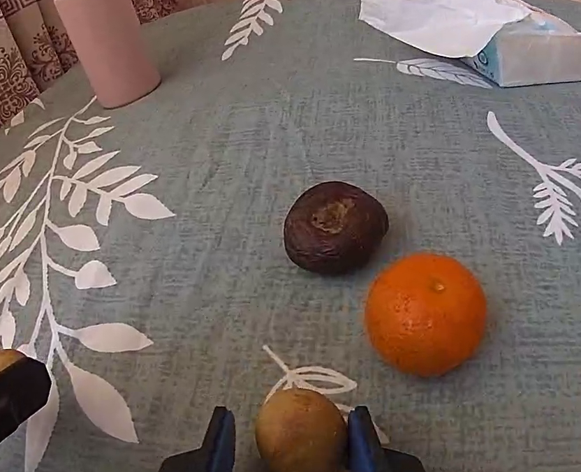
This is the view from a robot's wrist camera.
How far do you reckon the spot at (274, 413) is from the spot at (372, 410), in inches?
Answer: I'd say 1.4 in.
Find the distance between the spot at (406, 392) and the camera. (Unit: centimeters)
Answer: Looks like 12.9 cm.
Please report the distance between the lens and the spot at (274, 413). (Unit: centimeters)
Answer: Close to 11.0 cm.
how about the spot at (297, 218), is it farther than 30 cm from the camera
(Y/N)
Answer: N
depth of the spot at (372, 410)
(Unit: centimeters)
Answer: Its depth is about 12.6 cm.
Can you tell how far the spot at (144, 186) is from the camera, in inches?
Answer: 9.7 in.
